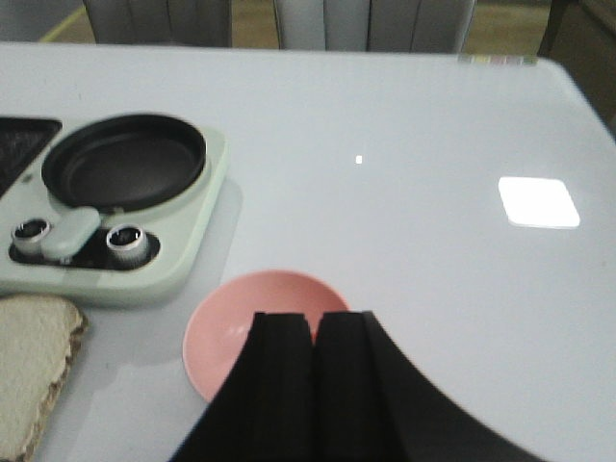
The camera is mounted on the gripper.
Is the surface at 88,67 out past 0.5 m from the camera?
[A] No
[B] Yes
B
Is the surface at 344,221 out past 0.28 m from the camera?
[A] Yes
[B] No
A
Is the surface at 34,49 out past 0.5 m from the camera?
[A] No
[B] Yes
B
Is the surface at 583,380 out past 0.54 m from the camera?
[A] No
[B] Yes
A
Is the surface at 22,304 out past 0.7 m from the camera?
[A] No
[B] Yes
A
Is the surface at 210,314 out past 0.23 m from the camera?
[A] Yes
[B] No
A
